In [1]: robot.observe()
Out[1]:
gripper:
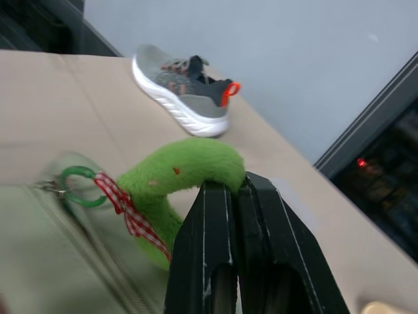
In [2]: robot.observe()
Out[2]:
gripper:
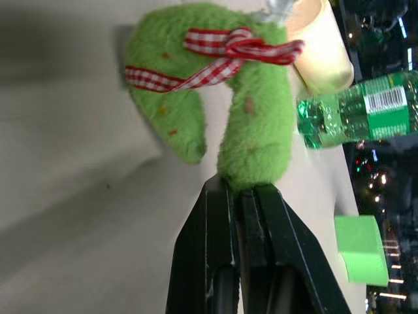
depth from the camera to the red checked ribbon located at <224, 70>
7.5 centimetres.
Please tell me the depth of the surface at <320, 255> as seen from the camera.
6.2 centimetres.
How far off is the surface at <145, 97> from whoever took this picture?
9.3 centimetres.
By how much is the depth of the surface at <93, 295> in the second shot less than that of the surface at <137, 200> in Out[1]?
2.8 centimetres.
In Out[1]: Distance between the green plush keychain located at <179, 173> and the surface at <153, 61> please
51.7 centimetres.
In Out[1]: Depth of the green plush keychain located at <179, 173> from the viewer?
9.1 centimetres.
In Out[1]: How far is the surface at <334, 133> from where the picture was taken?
76.7 centimetres.
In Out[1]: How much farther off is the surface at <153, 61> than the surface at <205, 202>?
48.1 centimetres.
